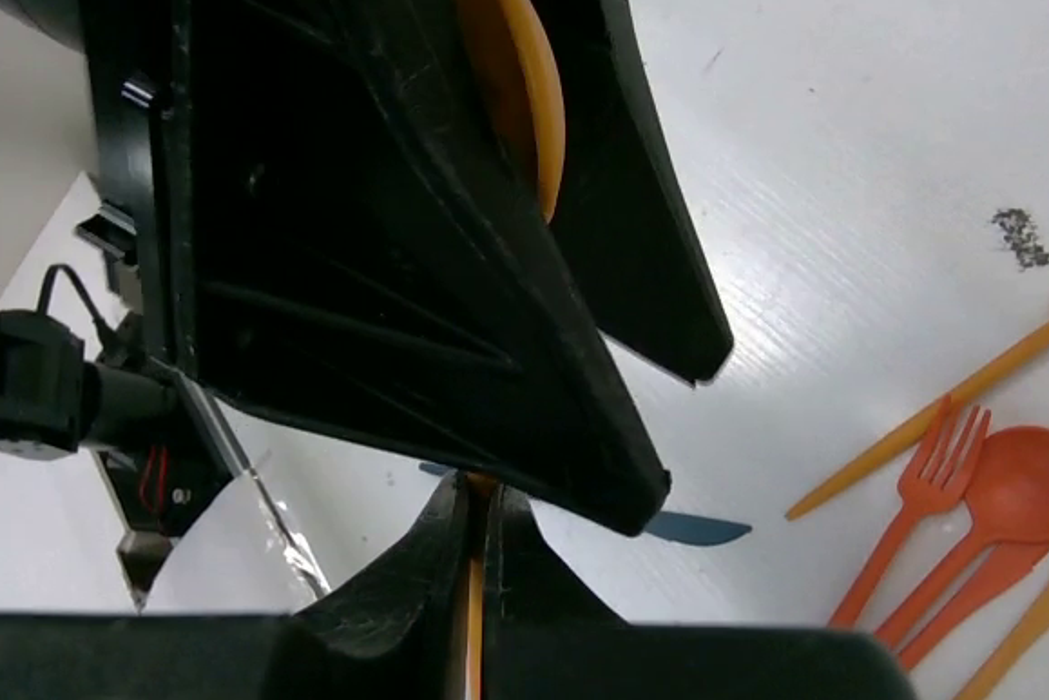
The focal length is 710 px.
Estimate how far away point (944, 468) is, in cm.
28.6
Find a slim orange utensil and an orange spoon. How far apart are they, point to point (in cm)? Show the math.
Slim orange utensil: pixel (933, 483), depth ≈ 28.8 cm
Orange spoon: pixel (1010, 561), depth ≈ 27.0 cm
Difference across the image ≈ 3.4 cm
Depth difference = 28.8 - 27.0 = 1.8 cm
Distance = √(difference across the image² + depth difference²) = √(3.4² + 1.8²) = 3.8 cm
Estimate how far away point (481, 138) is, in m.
0.090
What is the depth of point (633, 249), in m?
0.144
